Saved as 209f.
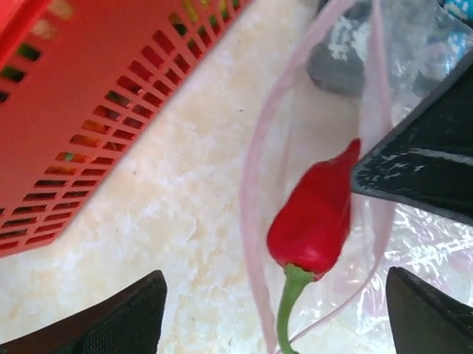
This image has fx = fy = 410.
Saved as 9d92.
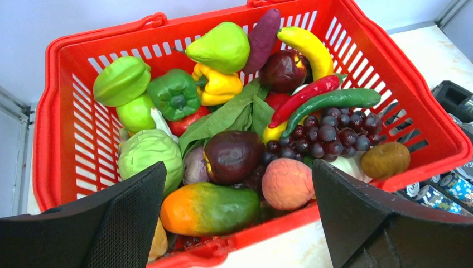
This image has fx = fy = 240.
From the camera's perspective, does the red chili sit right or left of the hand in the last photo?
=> right
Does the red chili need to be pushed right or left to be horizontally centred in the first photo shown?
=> left
